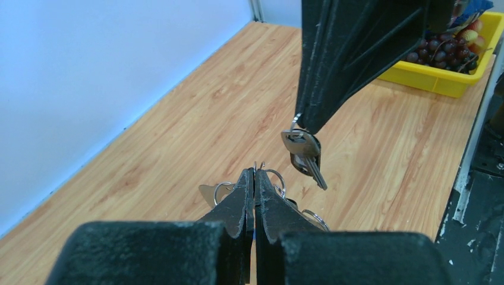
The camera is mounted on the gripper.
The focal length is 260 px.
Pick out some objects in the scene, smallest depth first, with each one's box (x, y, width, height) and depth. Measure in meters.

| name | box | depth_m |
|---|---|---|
| yellow plastic basket | [379, 11, 125, 87] | 0.498 |
| red yellow fruit | [469, 36, 17, 18] | 0.547 |

